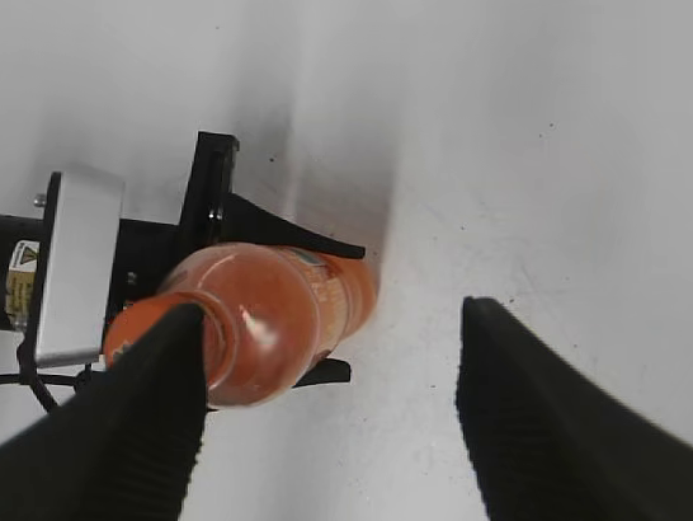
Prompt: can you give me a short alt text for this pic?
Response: black robot gripper around an orange bottle

Prompt: What's the z-distance of the spot at <61, 103> from the camera? Reply in plain English.
Response: Maybe 422 millimeters.

Prompt: What distance separates the spot at <174, 400> from the bottle at pixel <279, 319>? Reply in plain English.
Response: Around 92 millimeters.

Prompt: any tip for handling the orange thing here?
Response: grip it gently around the middle

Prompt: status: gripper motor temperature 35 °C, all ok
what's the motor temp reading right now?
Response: 35 °C

Prompt: I need to know if the bottle at pixel <279, 319> is closer than 100 millimeters to the camera.
Response: no

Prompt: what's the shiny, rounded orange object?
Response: it looks like an orange plastic bottle with a cap.

